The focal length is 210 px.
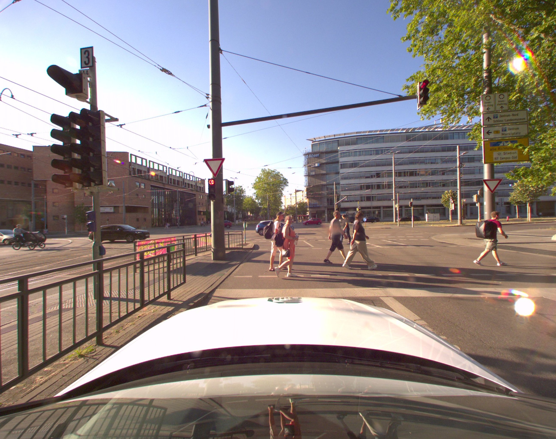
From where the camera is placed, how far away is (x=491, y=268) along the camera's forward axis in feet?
20.1

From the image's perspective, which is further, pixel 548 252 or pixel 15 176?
pixel 15 176

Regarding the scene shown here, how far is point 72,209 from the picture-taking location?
152 feet

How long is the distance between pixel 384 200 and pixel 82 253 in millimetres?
62123

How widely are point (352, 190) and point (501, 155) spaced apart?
50.6m

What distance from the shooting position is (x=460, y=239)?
43.3 feet

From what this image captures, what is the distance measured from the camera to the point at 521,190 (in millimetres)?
27012

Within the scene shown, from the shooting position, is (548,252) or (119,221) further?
(119,221)

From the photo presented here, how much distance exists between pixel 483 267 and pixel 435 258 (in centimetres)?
143

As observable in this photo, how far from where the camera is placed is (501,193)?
5751 centimetres

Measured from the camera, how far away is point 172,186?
7138cm

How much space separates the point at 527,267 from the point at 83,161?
11.8m

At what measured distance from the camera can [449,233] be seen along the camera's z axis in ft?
56.6

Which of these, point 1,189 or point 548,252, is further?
point 1,189

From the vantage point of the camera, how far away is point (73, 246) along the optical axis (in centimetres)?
1615

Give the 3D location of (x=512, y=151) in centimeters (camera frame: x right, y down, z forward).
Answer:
(1166, -332, 1054)

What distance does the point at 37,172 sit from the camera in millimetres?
50889

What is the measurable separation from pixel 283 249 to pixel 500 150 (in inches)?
512

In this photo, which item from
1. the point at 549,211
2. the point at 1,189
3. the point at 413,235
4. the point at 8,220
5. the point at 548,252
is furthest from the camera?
the point at 549,211

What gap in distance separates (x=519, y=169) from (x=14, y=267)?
73.7 feet

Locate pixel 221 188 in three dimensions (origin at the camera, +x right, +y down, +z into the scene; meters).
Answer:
(-2.38, -1.16, 8.25)

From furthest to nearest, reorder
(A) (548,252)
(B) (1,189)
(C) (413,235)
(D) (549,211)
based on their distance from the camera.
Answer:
(D) (549,211), (B) (1,189), (C) (413,235), (A) (548,252)

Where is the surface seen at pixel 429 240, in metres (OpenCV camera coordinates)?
(9.70, 1.43, 13.71)
